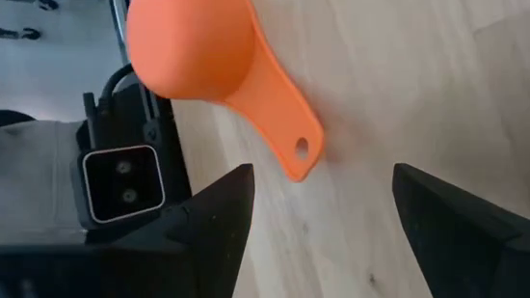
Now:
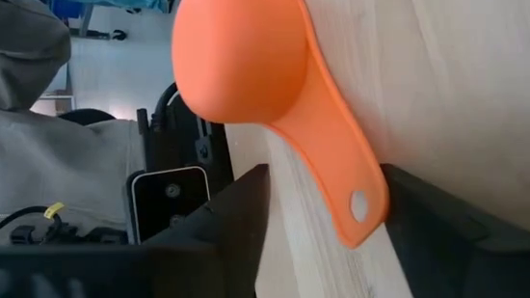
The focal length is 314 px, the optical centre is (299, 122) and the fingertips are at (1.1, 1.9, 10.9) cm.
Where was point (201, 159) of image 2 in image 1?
[150, 141]
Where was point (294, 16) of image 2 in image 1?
[241, 7]
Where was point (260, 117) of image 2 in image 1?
[215, 93]
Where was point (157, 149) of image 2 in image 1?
[105, 131]
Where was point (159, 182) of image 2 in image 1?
[109, 160]
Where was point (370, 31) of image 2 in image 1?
[301, 22]
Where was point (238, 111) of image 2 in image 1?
[195, 88]
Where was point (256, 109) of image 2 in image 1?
[212, 86]
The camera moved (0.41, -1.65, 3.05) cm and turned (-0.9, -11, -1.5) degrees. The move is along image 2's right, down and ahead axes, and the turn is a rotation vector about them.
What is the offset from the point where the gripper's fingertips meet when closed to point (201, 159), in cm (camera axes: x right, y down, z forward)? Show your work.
Match in image 1: (150, 141)
Lens distortion: small
Without the rotation = (150, 141) rotated by (0.9, 11, 1.5) degrees = (218, 132)
Disparity in y = 132 − 159 = -27 px
Pixels from centre = 132 − 122 = 10 px
Depth = (focal length × move down − pixels from centre × move ahead) / disparity = (314 × (-1.65) − 10 × 3.05) / (-27) = (-518.1 − 30.5) / (-27) = -548.6 / (-27) = 20.3 cm
Right of the camera = (x − centre x) × depth / focal length = (201 − 299) × 20.3 / 314 = -6.3 cm
Down from the camera = (y − centre y) × depth / focal length = (159 − 122) × 20.3 / 314 = 2.4 cm
Offset = (right, down, depth) − fingertips = (-6.3, 2.4, 20.3) − (1.1, 1.9, 10.9) = (-7.4, 0.5, 9.4) cm
Between the fingers? no
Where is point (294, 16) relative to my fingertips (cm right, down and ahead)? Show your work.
Match in image 1: (241, 7)
Lens distortion: small, but there's too little parallax to triangulate reliably
Depth by eye ≈ 11.8 cm
Right of the camera = (x − centre x) × depth / focal length = (294 − 299) × 11.8 / 314 = -0.2 cm
Down from the camera = (y − centre y) × depth / focal length = (16 − 122) × 11.8 / 314 = -4.0 cm
Offset = (right, down, depth) − fingertips = (-0.2, -4.0, 11.8) − (1.1, 1.9, 10.9) = (-1.3, -5.9, 0.9) cm
Between the fingers? no
